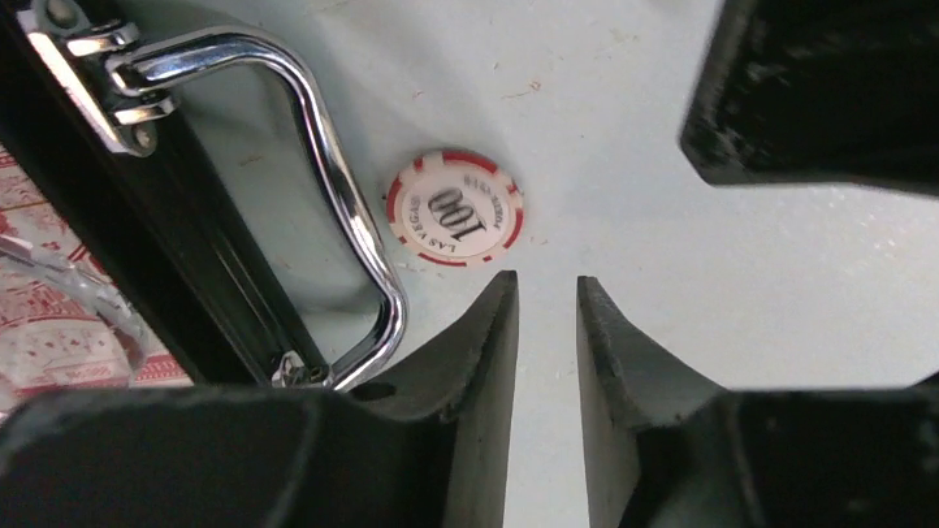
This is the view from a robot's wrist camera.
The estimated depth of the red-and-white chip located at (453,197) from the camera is 16.6 centimetres.
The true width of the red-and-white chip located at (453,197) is 4.0 centimetres.
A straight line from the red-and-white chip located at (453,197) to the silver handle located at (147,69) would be 7.9 centimetres long.
